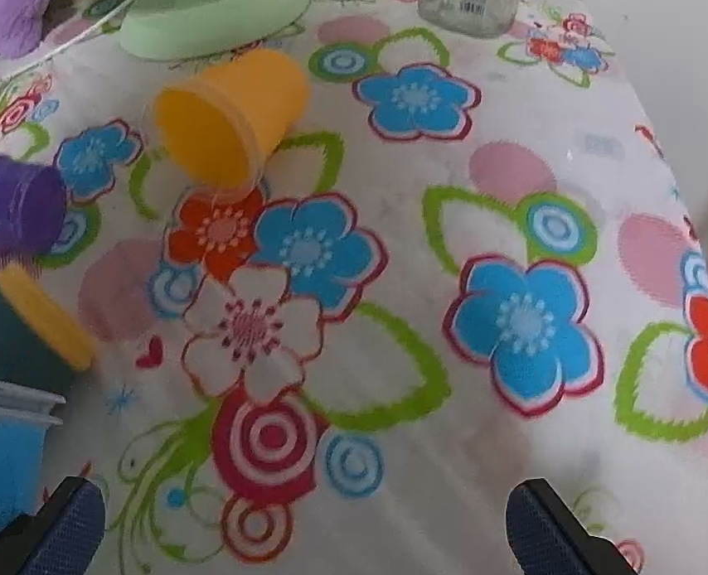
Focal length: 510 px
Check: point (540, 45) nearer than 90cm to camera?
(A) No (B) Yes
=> B
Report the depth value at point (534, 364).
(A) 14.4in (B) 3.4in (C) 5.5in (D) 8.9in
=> D
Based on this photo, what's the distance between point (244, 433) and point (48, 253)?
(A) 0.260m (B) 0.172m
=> B
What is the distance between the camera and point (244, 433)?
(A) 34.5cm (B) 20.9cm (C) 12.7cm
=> B
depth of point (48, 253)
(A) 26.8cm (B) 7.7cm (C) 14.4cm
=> A
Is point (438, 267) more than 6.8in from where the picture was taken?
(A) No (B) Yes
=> B
